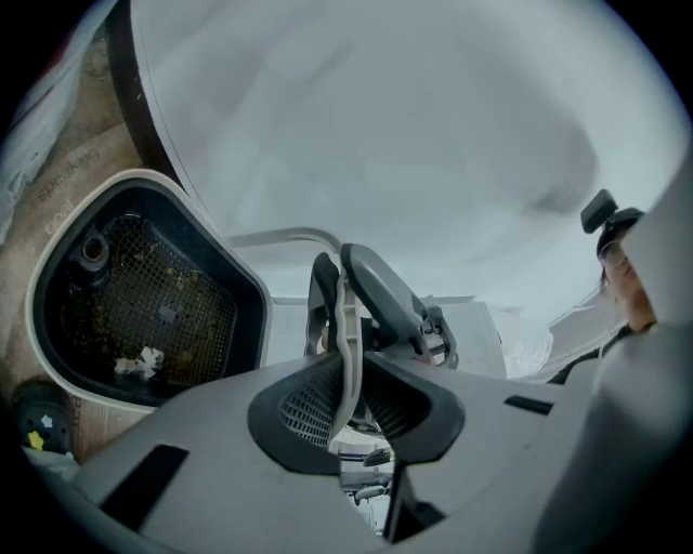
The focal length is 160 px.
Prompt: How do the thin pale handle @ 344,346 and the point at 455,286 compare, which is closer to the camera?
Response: The thin pale handle @ 344,346.

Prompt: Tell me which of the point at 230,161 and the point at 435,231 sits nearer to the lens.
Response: The point at 230,161.

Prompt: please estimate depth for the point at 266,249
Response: 343 mm.

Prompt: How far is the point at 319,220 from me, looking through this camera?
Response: 284 mm.

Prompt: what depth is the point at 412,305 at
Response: 119 mm.

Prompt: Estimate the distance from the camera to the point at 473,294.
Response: 458 mm.

